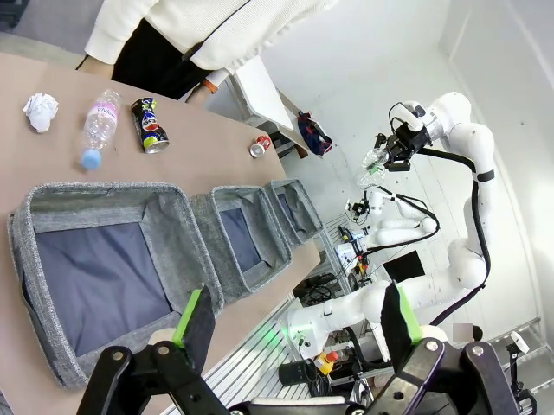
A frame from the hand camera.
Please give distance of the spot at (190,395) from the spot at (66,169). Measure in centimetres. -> around 45.1 centimetres
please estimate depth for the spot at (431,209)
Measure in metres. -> around 3.487 metres
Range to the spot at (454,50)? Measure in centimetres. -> around 297.8 centimetres
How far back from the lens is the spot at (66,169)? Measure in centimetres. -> around 39.2 centimetres
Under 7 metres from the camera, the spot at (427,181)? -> yep
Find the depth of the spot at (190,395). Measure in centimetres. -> around 7.4 centimetres
